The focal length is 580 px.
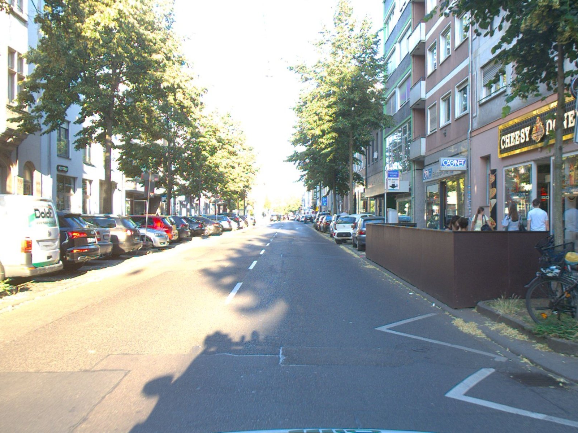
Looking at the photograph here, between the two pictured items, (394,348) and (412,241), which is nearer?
(394,348)

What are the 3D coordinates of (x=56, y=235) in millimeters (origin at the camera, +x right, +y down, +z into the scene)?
(-5276, 409, 13399)

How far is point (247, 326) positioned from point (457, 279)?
12.6ft

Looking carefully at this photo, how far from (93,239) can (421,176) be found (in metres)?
21.2

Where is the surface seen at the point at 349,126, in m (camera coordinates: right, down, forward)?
(3.60, -5.08, 34.26)

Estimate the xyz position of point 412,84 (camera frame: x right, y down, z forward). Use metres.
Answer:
(7.00, -7.20, 33.03)

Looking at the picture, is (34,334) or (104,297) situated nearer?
(34,334)

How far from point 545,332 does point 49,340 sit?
5995 mm

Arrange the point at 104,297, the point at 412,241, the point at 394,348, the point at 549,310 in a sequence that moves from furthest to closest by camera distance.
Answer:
the point at 412,241 → the point at 104,297 → the point at 549,310 → the point at 394,348

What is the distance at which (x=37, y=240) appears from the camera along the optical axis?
12489 millimetres

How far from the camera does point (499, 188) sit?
19.6 meters

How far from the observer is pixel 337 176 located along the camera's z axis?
1878 inches

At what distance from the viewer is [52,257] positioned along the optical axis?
13255mm

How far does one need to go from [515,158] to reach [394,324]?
11836 mm

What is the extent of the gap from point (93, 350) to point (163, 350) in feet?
2.52

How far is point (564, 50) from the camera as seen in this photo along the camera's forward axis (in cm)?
813

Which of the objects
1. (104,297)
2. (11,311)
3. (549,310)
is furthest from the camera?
(104,297)

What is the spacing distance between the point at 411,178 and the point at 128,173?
56.8 ft

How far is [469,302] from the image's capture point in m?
9.69

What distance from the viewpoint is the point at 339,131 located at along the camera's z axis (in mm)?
33968

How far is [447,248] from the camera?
1037cm

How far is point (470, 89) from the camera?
881 inches

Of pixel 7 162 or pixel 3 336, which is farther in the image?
pixel 7 162
